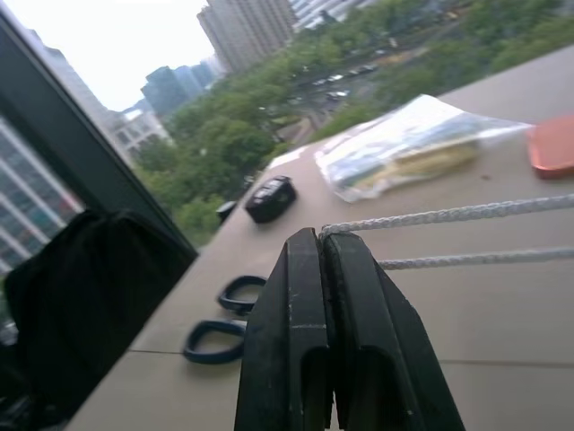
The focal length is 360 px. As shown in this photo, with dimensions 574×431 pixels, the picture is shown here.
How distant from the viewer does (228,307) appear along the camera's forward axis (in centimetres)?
34.5

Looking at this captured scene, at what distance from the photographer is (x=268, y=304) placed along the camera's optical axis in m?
0.067

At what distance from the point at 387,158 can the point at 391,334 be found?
350 millimetres

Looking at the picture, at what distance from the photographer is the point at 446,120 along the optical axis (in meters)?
0.395

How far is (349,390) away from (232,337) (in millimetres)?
270

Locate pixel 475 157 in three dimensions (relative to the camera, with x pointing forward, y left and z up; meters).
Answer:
(0.351, -0.187, 0.058)

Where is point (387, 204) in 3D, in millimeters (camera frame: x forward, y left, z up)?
(367, -102, 12)

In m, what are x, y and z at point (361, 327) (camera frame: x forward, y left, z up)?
(0.060, -0.012, -0.019)

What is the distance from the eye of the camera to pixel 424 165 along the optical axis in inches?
14.40

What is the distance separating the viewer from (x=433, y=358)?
0.196 ft

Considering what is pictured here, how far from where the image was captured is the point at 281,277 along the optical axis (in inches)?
2.90

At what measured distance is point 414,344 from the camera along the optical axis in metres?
0.060

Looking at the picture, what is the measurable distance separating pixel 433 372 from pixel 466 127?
35.9cm

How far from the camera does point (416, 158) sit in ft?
1.208

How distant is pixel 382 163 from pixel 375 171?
0.012 metres

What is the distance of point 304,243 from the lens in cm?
8.4
